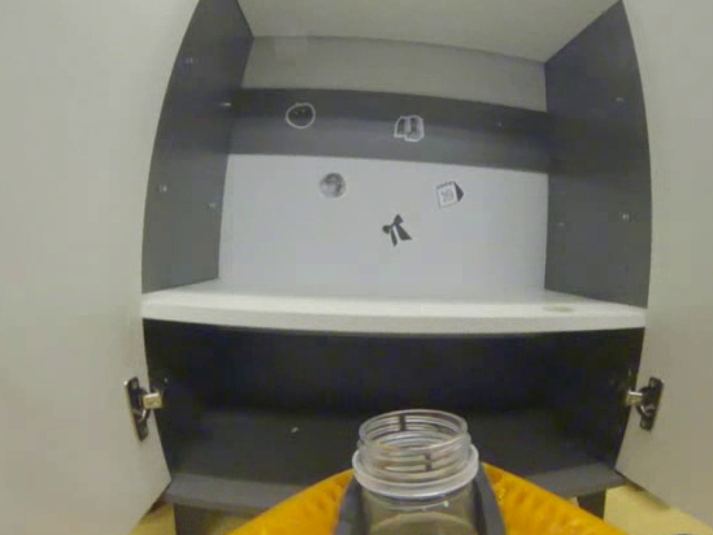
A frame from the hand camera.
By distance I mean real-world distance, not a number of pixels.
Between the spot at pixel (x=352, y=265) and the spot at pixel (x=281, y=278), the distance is 112 mm.
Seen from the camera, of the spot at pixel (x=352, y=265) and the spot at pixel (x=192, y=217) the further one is the spot at pixel (x=352, y=265).
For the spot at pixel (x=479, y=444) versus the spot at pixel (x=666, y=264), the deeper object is the spot at pixel (x=479, y=444).
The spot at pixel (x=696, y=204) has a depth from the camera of 275 mm.
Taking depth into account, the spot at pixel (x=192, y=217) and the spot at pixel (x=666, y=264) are 538 mm apart.
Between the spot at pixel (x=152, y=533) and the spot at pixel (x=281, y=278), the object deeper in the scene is the spot at pixel (x=281, y=278).
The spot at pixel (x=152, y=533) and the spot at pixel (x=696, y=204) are 741 mm apart.
